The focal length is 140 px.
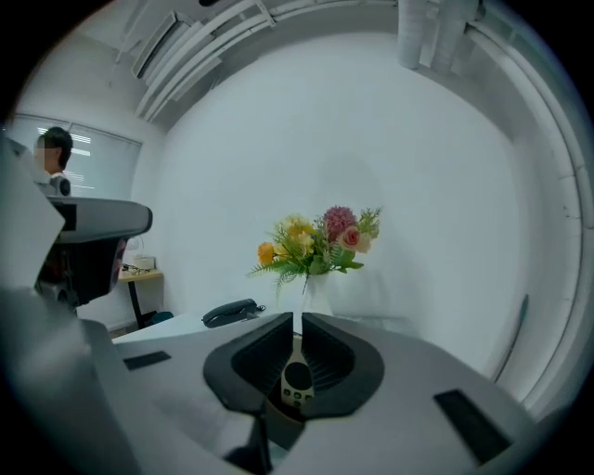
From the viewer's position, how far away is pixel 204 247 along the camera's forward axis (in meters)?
0.760

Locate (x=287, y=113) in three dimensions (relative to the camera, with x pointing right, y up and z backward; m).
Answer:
(-0.049, 0.640, -0.557)

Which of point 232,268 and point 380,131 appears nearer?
point 380,131

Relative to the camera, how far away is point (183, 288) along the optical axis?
89.0 centimetres

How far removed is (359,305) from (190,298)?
1.100 metres

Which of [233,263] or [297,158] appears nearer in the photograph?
[297,158]

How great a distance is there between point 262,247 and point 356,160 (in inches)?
18.38

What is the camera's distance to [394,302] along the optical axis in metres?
0.416

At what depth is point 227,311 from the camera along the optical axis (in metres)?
0.408

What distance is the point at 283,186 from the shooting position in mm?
564

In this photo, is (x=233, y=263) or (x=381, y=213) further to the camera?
(x=233, y=263)

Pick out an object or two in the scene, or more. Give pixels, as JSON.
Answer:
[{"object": "slim beige remote control", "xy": [297, 375]}]

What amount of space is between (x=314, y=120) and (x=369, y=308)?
2.659ft

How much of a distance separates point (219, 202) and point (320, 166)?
56.8cm

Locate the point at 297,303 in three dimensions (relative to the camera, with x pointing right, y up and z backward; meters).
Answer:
(0.001, -0.245, -0.524)

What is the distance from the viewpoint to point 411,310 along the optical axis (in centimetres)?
39.0

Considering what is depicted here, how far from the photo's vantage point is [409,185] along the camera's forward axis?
1.285 ft

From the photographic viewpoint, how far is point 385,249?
1.418 feet
